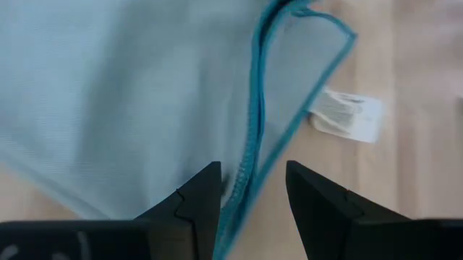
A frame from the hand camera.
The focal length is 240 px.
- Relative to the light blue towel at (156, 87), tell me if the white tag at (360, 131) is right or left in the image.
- right
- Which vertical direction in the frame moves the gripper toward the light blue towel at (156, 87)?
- up
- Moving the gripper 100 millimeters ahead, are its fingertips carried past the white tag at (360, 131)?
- yes
